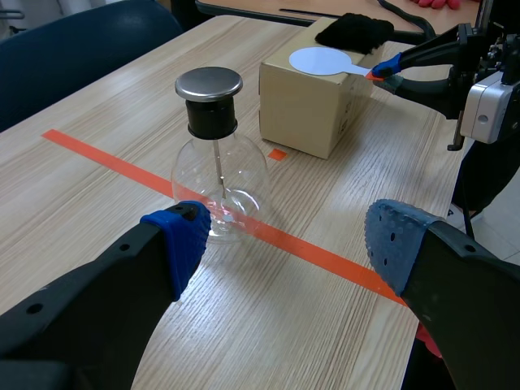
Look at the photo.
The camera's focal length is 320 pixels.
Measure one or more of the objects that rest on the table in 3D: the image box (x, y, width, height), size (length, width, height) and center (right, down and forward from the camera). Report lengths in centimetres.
- clear glass bottle: [172, 67, 98, 175]; [8.1, 5.2, 15.4]; [-3.5, -2.2, 28.2] cm

